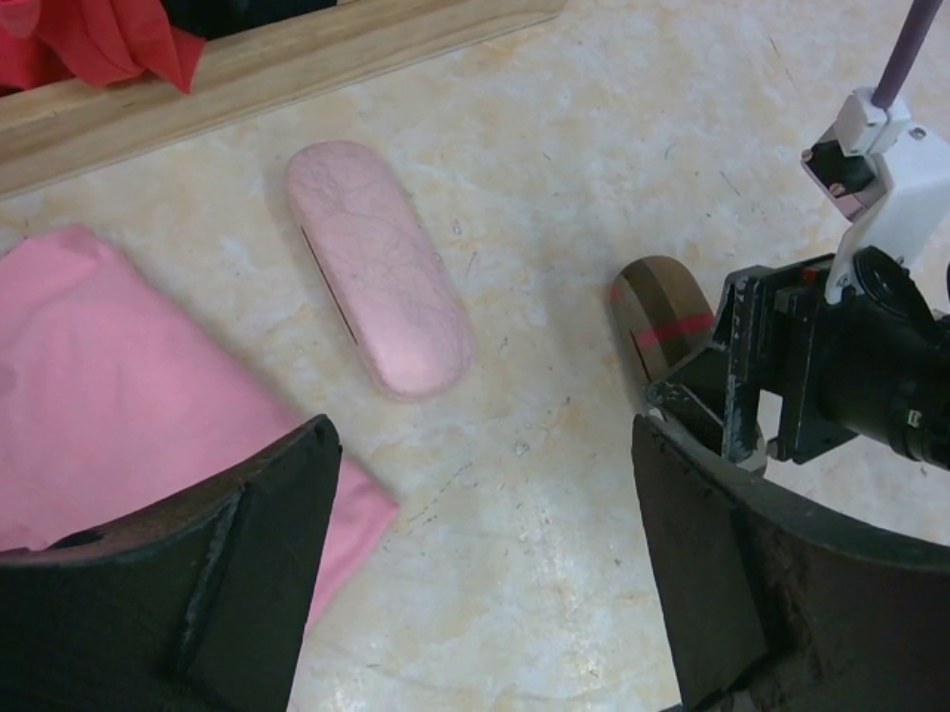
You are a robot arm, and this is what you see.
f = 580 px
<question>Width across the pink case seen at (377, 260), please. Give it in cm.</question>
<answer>6.3 centimetres.</answer>
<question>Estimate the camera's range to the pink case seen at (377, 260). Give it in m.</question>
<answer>0.315 metres.</answer>
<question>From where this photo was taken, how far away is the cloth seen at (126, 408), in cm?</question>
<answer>27.5 centimetres.</answer>
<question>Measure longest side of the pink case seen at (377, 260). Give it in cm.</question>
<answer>15.6 centimetres.</answer>
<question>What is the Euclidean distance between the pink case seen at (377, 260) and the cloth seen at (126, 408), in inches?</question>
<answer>5.6 inches.</answer>
